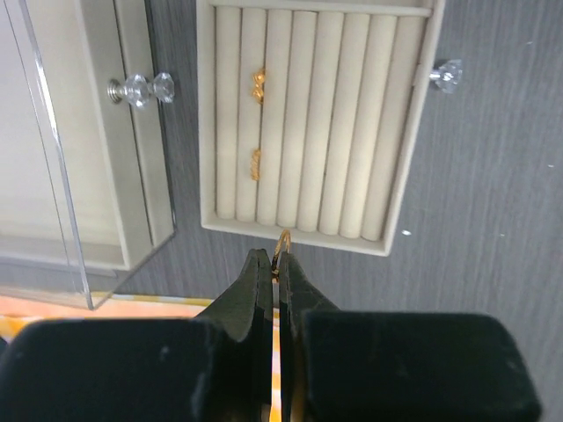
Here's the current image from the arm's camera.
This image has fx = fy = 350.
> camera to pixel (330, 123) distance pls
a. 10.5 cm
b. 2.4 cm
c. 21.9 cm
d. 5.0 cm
c
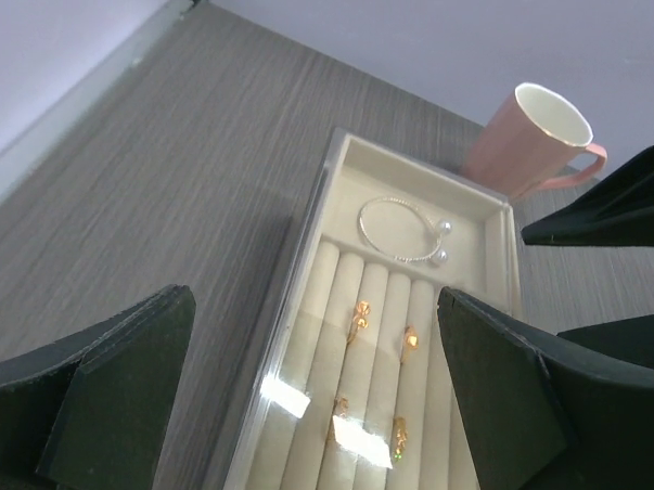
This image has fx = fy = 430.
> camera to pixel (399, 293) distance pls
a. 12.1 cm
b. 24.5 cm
b
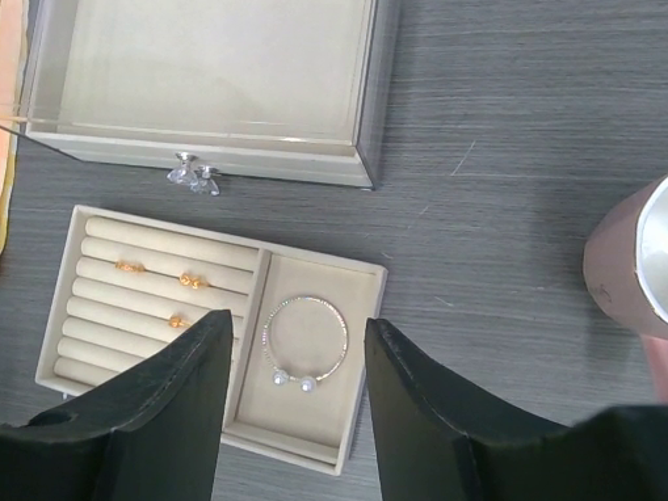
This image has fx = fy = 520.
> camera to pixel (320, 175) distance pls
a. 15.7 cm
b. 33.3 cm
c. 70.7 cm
b
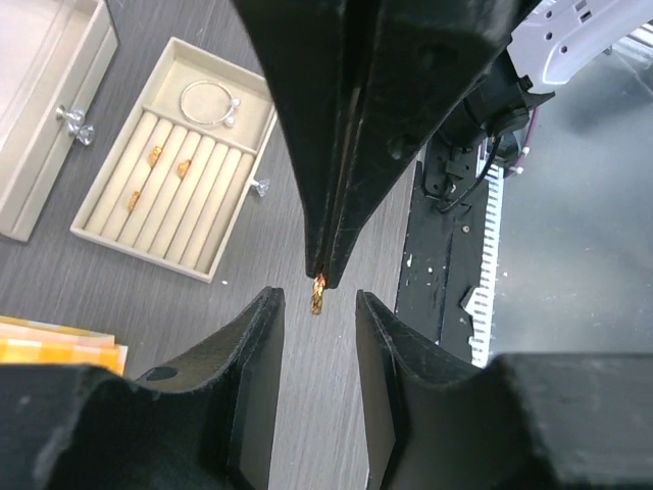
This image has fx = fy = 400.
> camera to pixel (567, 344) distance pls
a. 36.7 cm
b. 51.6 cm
b
